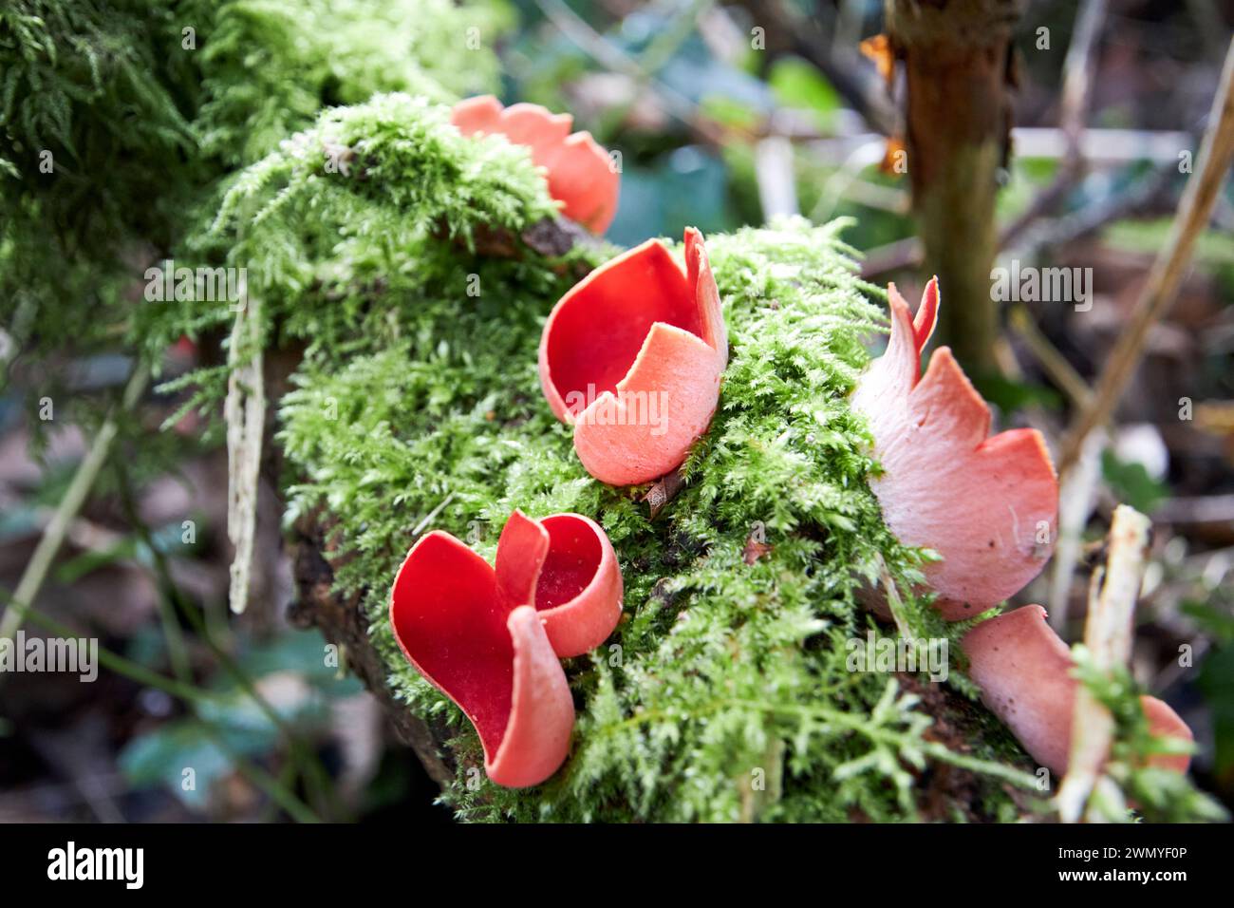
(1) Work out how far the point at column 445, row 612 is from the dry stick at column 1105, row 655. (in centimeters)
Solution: ~12.6 centimeters
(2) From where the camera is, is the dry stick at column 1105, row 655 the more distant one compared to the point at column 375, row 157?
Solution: no
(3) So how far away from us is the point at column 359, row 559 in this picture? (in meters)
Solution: ~0.299 meters
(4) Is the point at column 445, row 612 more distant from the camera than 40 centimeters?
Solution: no
